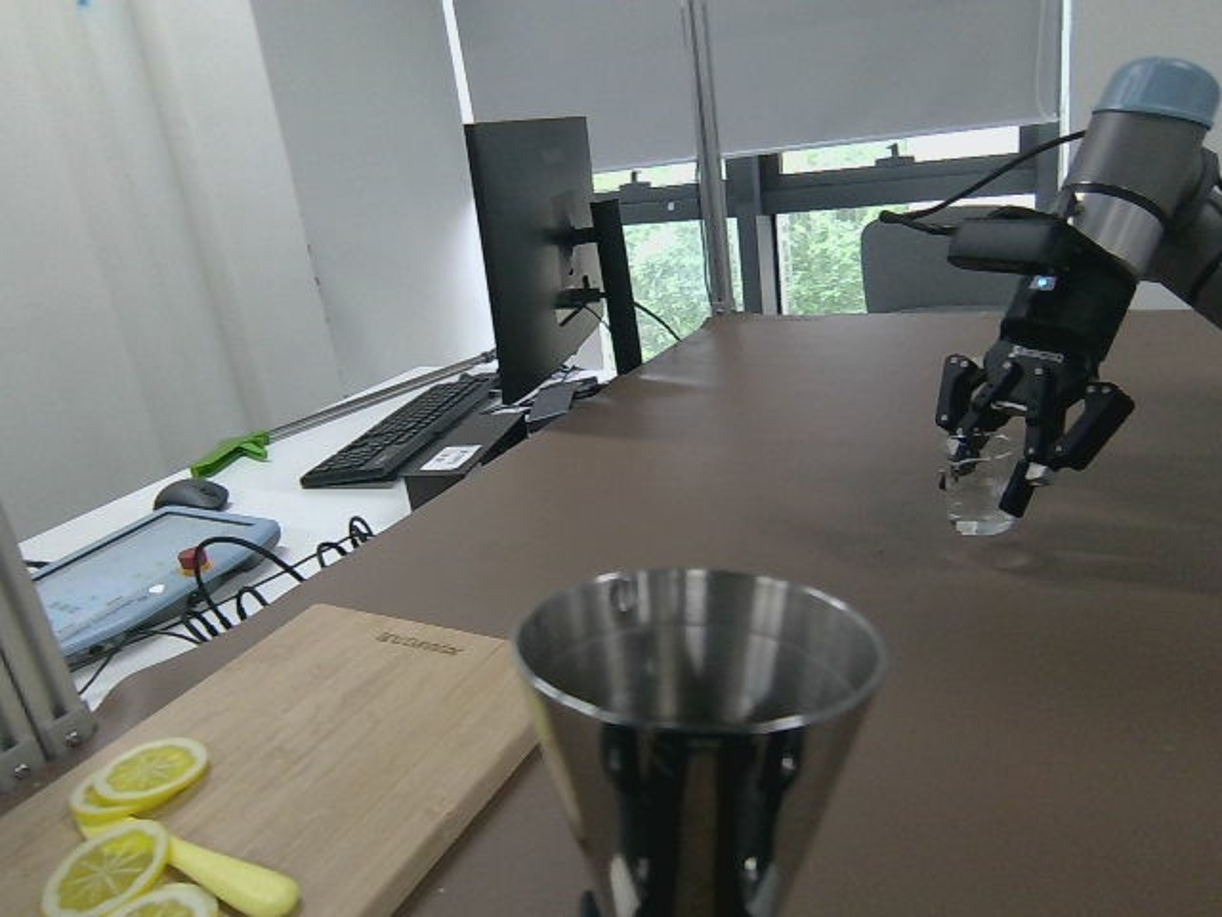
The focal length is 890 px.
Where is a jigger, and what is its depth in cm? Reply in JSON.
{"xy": [669, 788], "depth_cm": 18.6}
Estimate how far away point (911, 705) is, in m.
0.503
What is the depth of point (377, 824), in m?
0.442
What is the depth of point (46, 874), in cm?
43.4
